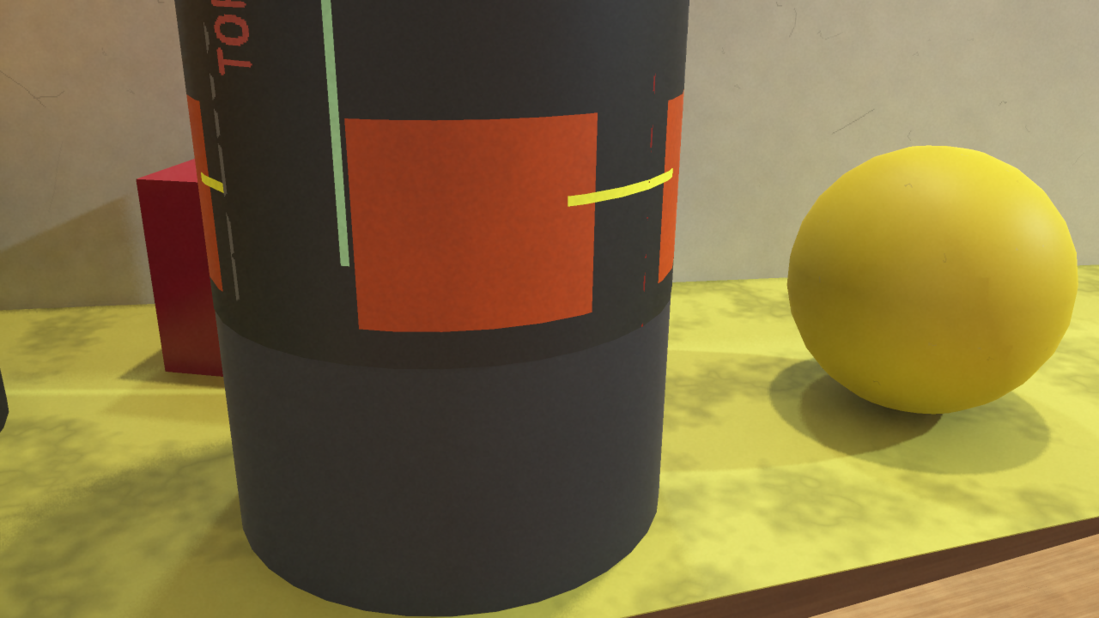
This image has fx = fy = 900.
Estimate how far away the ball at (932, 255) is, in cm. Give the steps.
Actual size ≈ 5.4 cm
Edge pixels: (932, 146), (932, 413)
Size in the image = 413 − 146 = 267 px
Depth = focal length × actual size / size in the image = 900 × 5.4 / 267 = 18.2 cm
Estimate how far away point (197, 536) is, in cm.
15.1
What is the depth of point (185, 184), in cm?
19.5
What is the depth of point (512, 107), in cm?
10.9
